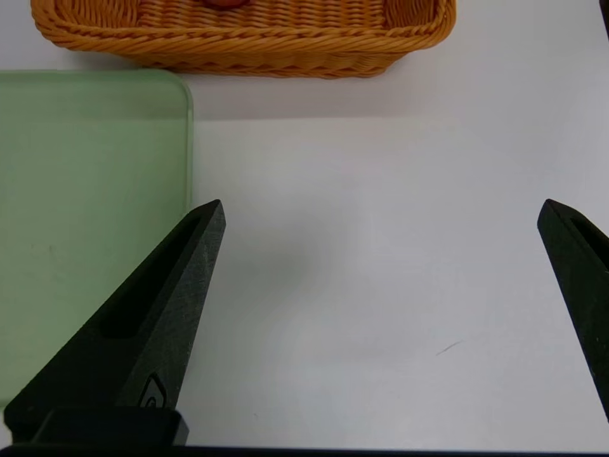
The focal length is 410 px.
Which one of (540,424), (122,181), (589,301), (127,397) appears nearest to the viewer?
(127,397)

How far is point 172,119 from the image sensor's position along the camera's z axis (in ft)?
1.23

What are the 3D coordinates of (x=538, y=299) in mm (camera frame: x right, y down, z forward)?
(197, 60, 327)

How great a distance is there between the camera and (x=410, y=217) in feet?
1.14

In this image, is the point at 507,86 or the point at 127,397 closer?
the point at 127,397

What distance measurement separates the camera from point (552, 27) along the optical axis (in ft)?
1.32

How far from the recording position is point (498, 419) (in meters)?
0.30

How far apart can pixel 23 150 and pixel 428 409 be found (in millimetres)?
392

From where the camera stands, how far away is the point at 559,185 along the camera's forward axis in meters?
0.35

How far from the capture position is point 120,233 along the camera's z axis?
0.35 m

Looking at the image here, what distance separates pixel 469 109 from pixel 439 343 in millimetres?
218

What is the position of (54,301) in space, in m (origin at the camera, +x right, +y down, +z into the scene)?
(-0.190, 0.056, 0.333)

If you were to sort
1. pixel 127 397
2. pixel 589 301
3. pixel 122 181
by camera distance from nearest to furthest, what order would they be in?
pixel 127 397 → pixel 589 301 → pixel 122 181

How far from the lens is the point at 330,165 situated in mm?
362

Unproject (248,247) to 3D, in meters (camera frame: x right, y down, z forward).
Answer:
(-0.045, 0.015, 0.343)

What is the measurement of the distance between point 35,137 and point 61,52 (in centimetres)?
8.6

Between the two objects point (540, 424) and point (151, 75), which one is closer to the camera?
point (540, 424)

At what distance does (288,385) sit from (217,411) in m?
0.06

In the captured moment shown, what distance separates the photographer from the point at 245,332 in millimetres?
325

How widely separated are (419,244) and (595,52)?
285 millimetres

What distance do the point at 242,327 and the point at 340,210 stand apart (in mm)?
125

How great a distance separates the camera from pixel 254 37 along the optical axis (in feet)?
0.96

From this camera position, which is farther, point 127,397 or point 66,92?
point 66,92
